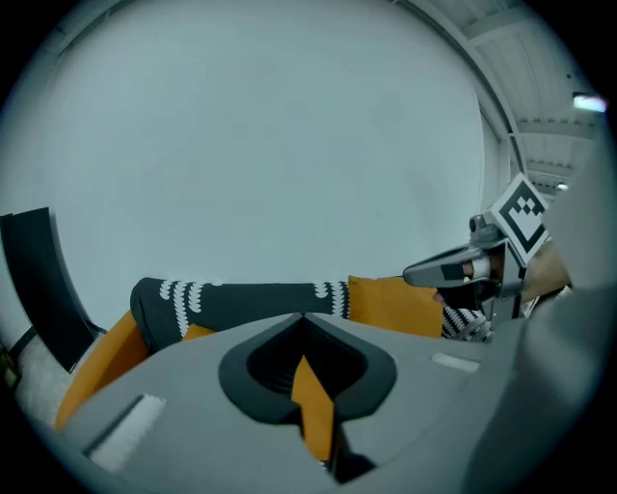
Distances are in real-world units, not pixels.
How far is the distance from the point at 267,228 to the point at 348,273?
15.88 inches

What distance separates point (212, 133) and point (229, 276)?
1.760ft

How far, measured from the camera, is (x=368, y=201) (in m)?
0.572

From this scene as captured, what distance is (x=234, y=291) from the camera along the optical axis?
508 millimetres

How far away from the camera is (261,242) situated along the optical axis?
1.719ft

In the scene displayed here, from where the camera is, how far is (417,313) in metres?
0.483

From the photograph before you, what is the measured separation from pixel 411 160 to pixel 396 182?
16.1 cm

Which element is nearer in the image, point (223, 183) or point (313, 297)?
point (223, 183)

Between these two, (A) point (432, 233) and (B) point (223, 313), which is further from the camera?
(A) point (432, 233)

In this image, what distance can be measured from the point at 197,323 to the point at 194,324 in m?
0.014

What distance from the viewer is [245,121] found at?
0.394 meters

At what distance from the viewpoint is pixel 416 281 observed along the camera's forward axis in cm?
15.7

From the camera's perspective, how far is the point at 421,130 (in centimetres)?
53.2

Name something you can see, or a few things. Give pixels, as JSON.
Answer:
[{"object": "black panel", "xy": [38, 280]}]

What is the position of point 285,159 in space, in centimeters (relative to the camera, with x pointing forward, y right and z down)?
(46.5, -7.7, -30.2)

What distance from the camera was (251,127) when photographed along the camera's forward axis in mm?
406

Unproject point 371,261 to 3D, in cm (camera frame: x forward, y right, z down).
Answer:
(65.6, 30.3, 7.8)
